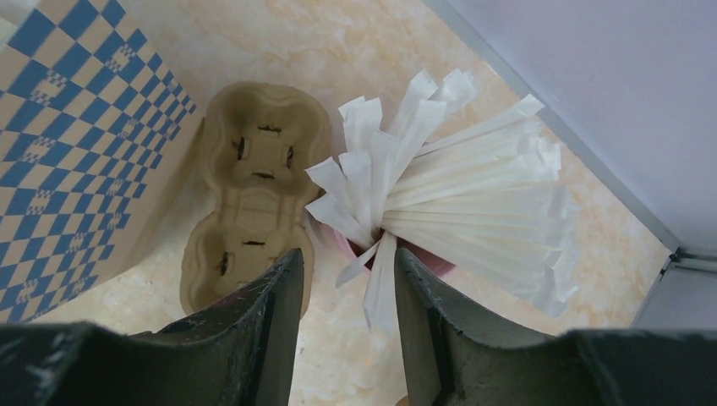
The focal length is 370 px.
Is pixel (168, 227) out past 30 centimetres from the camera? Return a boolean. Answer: True
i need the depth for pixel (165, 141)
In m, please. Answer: 0.246 metres.
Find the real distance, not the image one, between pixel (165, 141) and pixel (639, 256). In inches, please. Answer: 24.2 inches.
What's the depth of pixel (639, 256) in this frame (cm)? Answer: 52.2 centimetres.
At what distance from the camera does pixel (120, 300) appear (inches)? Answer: 13.6 inches.
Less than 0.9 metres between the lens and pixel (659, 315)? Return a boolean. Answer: True
